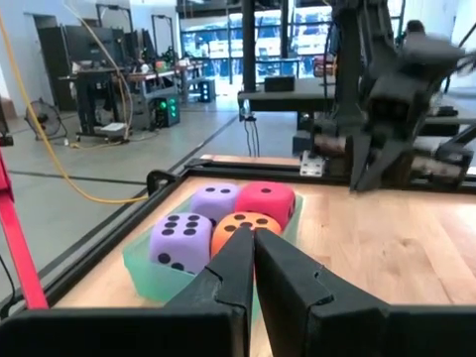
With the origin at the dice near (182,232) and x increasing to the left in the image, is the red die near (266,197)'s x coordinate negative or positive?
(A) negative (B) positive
A
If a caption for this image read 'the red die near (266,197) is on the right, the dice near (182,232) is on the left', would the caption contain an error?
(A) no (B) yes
A
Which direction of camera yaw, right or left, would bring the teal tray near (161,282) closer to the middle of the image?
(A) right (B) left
B
